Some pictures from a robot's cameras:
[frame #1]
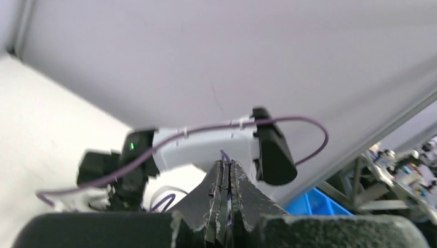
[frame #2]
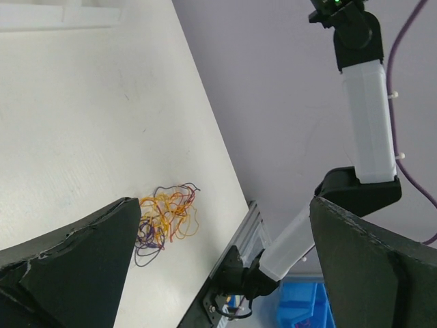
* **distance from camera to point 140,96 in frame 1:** 0.842m.
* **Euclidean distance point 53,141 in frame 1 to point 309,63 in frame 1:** 0.687m.
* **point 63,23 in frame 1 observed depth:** 0.759m.
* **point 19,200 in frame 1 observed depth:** 0.524m.
